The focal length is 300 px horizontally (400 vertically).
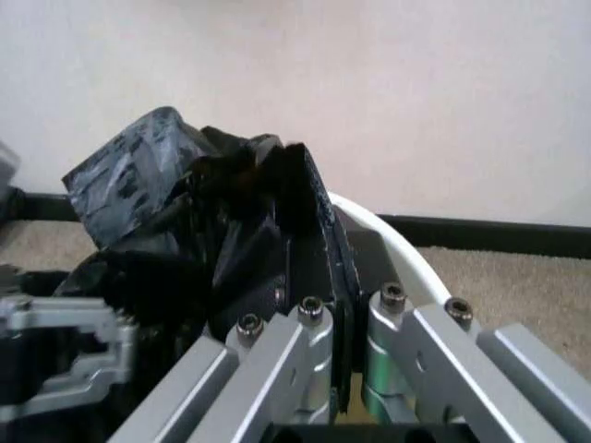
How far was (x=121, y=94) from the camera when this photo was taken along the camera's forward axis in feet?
1.575

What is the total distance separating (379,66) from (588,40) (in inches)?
9.56

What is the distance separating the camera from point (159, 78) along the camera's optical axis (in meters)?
0.460

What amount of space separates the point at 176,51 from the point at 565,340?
65.4 centimetres

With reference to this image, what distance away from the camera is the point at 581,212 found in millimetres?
476

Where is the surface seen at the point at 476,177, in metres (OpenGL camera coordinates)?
(0.292, 0.055, -0.470)

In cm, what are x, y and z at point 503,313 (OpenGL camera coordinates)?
(33.2, -10.6, -46.5)

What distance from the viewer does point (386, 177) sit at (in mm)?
493

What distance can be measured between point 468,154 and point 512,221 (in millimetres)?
140

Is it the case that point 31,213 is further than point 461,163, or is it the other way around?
point 31,213

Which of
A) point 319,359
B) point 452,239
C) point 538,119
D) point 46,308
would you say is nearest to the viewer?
point 319,359

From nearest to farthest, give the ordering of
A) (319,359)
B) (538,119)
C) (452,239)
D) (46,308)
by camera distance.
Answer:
(319,359), (46,308), (538,119), (452,239)

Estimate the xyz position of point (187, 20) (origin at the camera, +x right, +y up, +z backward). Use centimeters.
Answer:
(-14.5, 21.1, -41.2)

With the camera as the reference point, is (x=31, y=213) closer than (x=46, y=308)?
No

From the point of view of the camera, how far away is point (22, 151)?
563mm

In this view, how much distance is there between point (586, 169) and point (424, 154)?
9.18 inches

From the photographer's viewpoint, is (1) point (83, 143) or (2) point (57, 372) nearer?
(2) point (57, 372)

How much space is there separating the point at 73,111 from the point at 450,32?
59.0 cm

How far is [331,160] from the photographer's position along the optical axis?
19.36 inches

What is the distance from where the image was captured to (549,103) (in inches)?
15.72

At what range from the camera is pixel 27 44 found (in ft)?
1.492

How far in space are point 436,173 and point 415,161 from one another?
0.040 m

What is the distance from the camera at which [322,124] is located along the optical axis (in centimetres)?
46.2
